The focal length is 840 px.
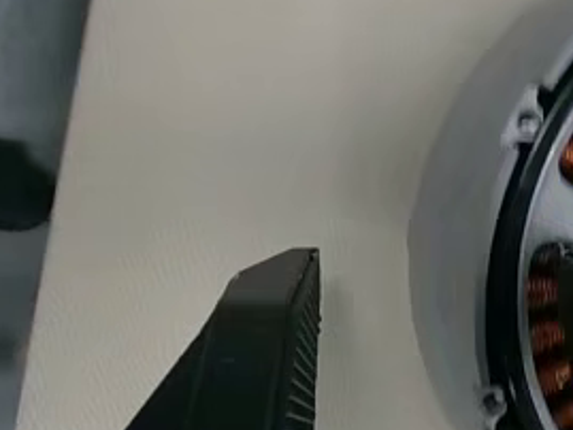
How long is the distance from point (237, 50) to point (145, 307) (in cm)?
3.8

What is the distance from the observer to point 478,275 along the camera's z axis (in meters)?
0.097

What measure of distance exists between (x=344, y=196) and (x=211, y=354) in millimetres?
54

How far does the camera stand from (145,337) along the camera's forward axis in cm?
12.1

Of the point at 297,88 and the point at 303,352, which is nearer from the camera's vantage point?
the point at 303,352

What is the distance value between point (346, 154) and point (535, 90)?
0.036 meters

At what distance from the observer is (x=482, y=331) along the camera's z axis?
0.098m

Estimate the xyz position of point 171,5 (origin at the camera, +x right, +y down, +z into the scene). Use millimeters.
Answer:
(-16, -29, 117)

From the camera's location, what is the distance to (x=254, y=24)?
118 mm

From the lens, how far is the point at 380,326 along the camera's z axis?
0.121 metres

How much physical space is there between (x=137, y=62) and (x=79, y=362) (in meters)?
0.042

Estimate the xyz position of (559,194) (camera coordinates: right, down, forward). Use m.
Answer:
(0.031, -0.002, 0.093)

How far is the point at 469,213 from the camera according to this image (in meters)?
0.101

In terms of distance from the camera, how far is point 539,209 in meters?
0.093

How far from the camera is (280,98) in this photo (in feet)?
0.392

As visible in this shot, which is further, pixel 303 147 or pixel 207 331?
pixel 303 147

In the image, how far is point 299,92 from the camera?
0.393ft

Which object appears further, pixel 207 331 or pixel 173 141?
pixel 173 141

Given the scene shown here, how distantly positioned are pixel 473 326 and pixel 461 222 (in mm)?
13

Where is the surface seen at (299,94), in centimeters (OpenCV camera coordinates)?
(0.2, -1.7, 12.0)
